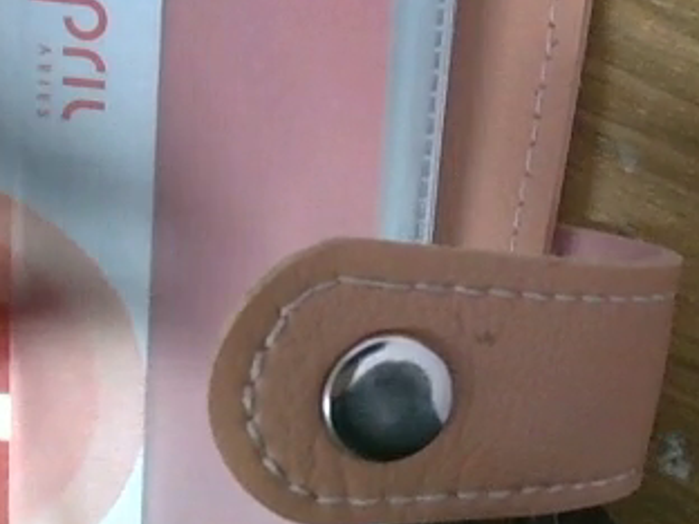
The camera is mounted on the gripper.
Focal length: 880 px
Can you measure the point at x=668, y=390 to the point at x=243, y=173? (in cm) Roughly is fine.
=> 5 centimeters.
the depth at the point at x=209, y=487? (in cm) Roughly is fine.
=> 11 centimeters.
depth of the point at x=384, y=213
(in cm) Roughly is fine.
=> 9 centimeters.
